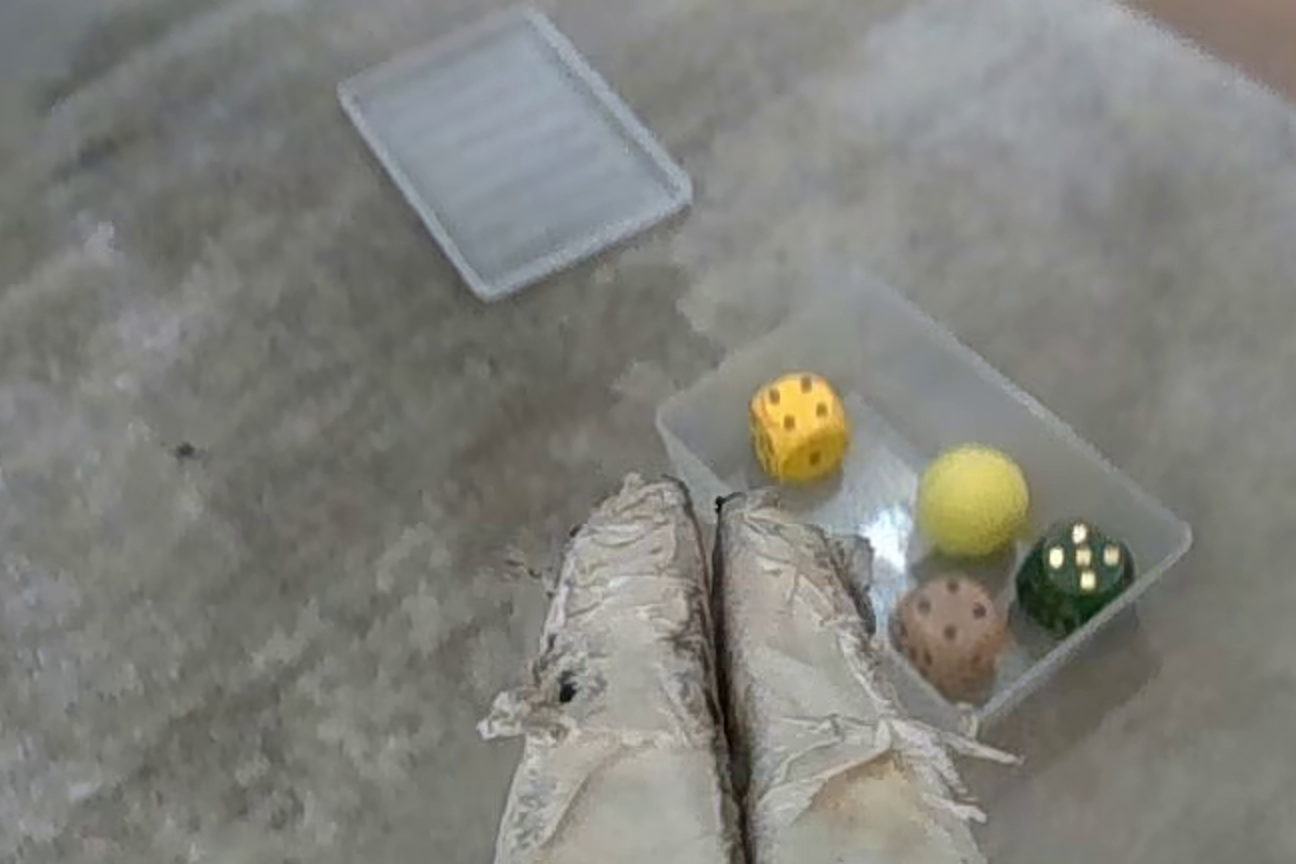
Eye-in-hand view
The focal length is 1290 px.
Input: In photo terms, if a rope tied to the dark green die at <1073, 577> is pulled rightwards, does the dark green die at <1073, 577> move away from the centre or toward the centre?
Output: Away from the centre.
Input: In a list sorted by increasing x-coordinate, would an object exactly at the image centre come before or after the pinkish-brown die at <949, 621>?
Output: Before.
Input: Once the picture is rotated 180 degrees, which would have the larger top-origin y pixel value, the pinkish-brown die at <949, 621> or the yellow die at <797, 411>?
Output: The yellow die.
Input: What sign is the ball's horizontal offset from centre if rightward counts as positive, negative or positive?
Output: Positive.
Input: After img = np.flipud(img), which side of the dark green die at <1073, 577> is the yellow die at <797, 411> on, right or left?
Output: Left.
